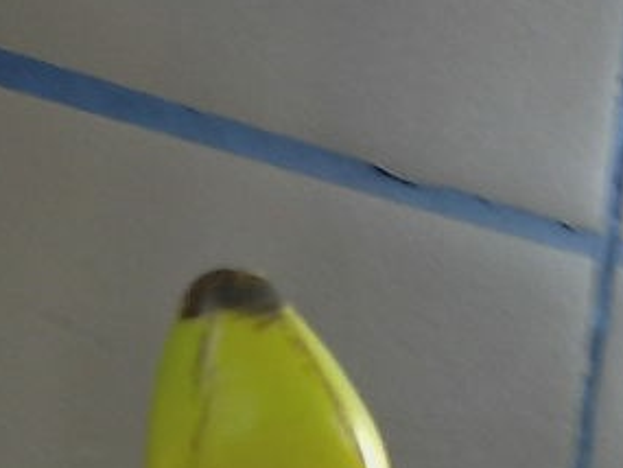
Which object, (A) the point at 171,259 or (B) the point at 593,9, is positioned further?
(B) the point at 593,9

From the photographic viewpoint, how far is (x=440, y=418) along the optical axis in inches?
13.97

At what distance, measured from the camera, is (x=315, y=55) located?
1.062 ft

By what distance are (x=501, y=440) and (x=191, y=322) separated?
258mm

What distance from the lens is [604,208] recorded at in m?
0.400

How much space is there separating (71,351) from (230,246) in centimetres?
5.9

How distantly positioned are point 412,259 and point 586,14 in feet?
0.402

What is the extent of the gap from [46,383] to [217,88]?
0.100 metres

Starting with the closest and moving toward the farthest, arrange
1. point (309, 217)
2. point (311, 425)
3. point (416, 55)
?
point (311, 425) → point (309, 217) → point (416, 55)

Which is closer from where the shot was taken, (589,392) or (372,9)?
(372,9)

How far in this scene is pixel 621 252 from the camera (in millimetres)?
406

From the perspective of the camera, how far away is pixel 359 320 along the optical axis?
13.17 inches

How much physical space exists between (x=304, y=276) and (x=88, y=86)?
0.091 m

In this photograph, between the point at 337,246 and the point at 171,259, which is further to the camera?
the point at 337,246

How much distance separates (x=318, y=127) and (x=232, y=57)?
0.037 metres

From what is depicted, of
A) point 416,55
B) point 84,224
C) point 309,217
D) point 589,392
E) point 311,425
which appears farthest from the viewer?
point 589,392

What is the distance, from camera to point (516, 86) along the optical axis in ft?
1.225

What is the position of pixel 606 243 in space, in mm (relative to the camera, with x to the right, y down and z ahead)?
(111, 4, 401)

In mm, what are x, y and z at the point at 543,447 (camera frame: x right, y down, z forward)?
(84, 78, 383)

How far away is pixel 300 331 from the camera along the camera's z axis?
0.137 metres

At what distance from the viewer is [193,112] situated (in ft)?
0.980

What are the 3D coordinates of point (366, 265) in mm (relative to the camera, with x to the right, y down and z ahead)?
(18, 10, 336)

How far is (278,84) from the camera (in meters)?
0.316
